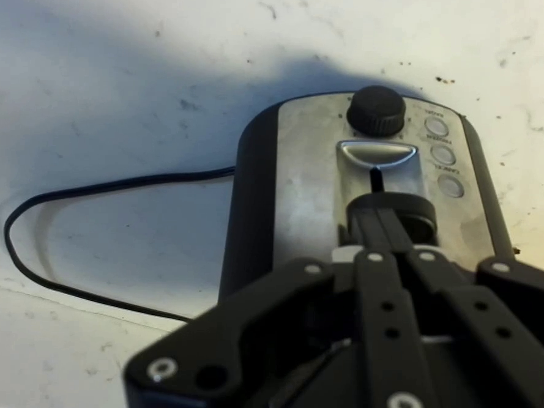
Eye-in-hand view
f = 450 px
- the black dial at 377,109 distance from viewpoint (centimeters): 21
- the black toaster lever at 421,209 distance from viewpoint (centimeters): 18
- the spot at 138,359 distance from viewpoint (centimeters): 9
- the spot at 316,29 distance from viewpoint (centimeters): 23
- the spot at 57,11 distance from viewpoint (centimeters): 24
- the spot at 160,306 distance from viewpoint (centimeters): 49
